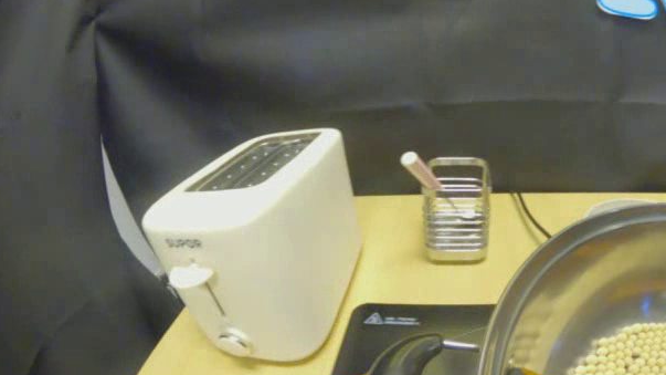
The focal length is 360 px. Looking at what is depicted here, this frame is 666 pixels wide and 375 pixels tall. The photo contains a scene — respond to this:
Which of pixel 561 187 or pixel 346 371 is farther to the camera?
pixel 561 187

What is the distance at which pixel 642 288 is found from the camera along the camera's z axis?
6.41 inches

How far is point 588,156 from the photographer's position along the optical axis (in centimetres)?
47.2

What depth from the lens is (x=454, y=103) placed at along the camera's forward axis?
0.500m

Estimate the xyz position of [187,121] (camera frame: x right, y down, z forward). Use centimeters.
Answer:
(-27.9, -14.2, 61.5)

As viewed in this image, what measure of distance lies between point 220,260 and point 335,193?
16.1cm

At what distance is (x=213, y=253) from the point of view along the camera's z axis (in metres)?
0.230

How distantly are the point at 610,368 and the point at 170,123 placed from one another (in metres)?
0.733

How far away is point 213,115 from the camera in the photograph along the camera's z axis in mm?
600

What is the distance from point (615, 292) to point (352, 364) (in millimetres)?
193

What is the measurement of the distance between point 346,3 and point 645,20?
49.2 cm

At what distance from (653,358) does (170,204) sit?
0.367 metres

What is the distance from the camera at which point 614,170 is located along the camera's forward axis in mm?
466

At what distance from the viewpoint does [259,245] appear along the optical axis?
232mm

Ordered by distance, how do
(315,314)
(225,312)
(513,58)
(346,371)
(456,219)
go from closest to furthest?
(346,371)
(225,312)
(315,314)
(456,219)
(513,58)

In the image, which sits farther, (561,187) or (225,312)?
(561,187)

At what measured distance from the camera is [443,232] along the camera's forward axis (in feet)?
1.320

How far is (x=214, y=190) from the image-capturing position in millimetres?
268

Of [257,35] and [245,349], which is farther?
[257,35]

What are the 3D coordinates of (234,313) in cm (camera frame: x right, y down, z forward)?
(-8.2, 10.6, 25.3)

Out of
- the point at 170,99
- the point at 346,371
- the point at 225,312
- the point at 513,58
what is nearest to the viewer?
the point at 346,371

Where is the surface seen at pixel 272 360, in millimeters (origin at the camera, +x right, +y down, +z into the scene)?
(-63, 166, 275)

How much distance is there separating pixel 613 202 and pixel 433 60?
365 millimetres
